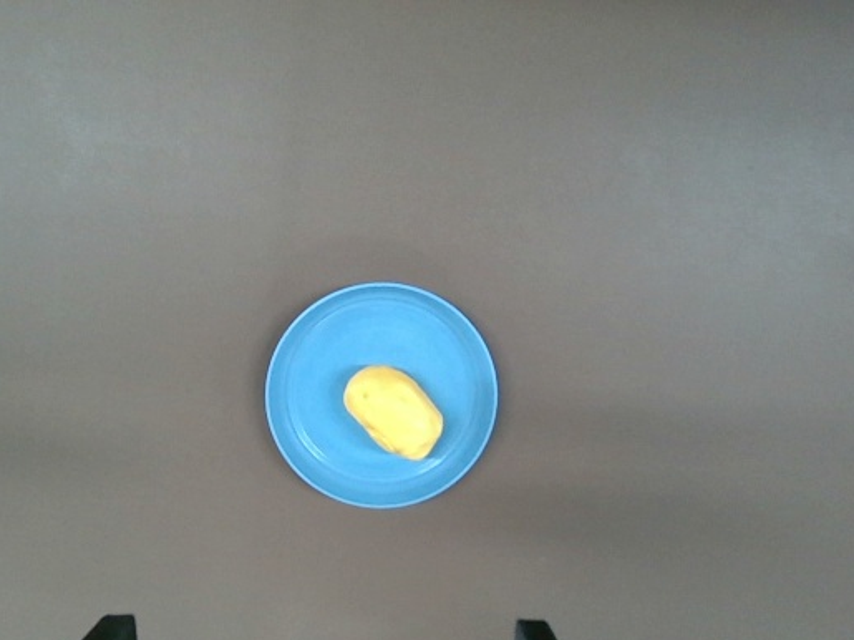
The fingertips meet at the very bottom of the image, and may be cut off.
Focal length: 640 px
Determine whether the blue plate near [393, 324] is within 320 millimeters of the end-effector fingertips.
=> no
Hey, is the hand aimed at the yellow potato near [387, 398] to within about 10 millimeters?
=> no
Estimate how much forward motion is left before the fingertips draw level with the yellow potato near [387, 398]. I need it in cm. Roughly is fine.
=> 36 centimeters
